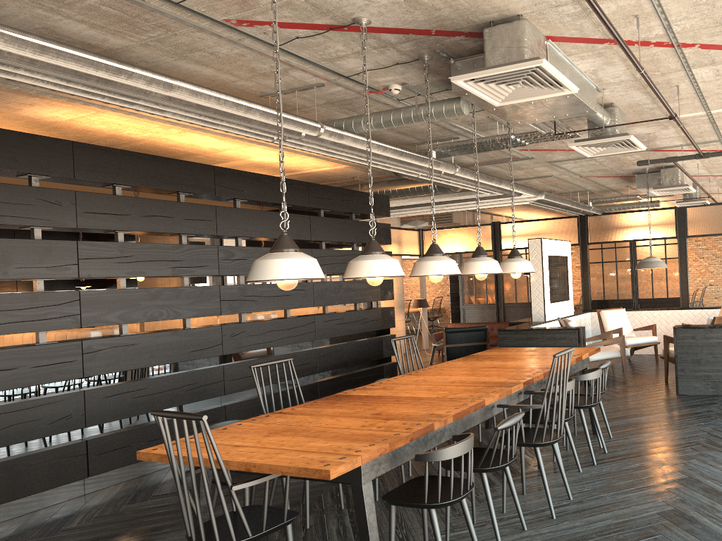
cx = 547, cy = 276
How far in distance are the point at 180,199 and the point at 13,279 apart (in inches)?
60.7

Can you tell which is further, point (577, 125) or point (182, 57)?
point (577, 125)

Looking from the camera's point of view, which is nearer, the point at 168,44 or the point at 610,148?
the point at 168,44

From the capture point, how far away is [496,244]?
12669mm

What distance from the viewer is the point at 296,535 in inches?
142

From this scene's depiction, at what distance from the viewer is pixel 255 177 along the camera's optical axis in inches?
240

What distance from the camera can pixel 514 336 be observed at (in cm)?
791

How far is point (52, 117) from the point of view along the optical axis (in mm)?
5057

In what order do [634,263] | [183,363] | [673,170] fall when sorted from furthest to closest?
1. [634,263]
2. [673,170]
3. [183,363]

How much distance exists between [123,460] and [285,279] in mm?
3384

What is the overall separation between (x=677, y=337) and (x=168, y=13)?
5.76m

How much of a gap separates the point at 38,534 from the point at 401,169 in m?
4.07

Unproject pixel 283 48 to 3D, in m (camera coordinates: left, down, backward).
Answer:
(1.72, -1.49, -3.82)

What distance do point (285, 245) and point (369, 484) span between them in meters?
1.19

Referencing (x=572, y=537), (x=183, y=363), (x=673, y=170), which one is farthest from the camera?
(x=673, y=170)

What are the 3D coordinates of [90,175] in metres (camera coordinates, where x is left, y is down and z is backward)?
(3.61, -0.80, -4.64)

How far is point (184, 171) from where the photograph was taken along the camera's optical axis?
5.37 metres

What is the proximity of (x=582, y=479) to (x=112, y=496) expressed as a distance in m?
3.60

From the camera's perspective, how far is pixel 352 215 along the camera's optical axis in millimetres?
7646

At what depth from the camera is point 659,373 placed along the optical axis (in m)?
8.63

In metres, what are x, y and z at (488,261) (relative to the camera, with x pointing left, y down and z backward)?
(0.46, -0.12, -4.61)

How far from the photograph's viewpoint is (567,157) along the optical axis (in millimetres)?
7882

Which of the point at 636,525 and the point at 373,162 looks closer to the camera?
the point at 636,525
